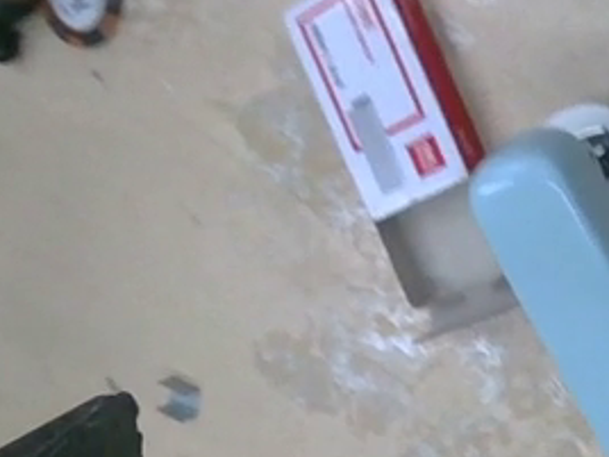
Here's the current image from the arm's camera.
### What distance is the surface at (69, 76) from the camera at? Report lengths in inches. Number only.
15.0

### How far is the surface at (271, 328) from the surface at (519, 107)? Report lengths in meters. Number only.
0.123

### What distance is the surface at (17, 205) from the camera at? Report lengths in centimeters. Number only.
41.5

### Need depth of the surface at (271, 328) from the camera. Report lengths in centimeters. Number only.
35.0

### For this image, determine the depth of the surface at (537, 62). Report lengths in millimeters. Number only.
272

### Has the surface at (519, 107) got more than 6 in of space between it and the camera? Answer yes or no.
Yes.

